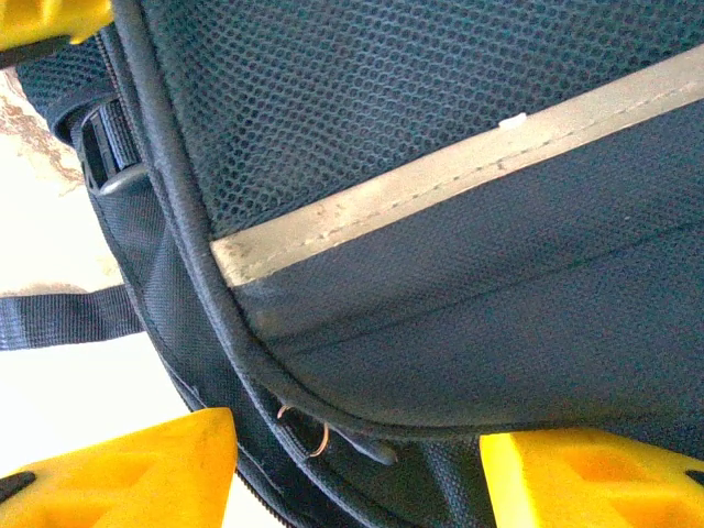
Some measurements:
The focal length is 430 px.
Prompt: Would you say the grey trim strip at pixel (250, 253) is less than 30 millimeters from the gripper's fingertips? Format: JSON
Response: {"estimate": false}

